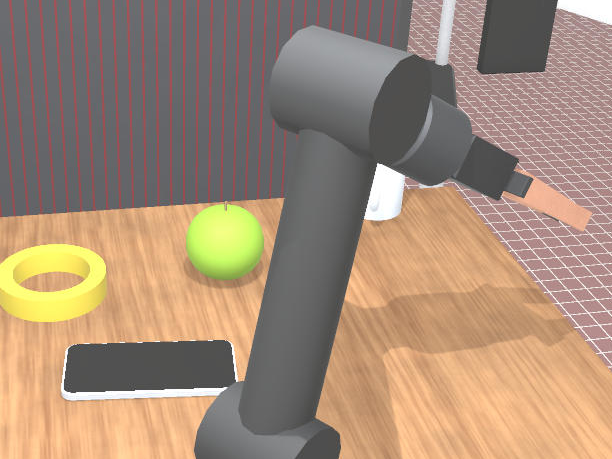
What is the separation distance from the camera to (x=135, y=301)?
3.195ft

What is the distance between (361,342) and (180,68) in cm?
58.5

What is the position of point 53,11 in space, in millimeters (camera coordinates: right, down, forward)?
(-333, -288, 1277)

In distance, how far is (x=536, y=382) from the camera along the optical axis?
0.90 m

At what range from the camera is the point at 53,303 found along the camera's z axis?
92.5 centimetres

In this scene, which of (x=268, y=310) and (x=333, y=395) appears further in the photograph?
(x=333, y=395)

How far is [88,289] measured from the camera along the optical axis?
944mm

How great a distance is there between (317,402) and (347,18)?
903 millimetres

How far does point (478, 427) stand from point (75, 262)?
0.44 m

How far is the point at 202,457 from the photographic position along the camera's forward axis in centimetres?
59.5

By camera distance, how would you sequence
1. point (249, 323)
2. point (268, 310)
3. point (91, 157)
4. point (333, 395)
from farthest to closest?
point (91, 157) > point (249, 323) > point (333, 395) > point (268, 310)

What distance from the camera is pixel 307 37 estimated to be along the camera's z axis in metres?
0.53

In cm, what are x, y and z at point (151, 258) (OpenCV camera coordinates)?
(-16.6, 3.1, 104.7)

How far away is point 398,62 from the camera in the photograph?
0.50 meters

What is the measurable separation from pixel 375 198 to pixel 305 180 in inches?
22.47

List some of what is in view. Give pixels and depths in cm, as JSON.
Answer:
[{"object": "phone", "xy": [148, 369], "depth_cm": 86.7}]

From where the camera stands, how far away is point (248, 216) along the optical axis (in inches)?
39.29

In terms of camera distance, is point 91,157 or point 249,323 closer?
point 249,323
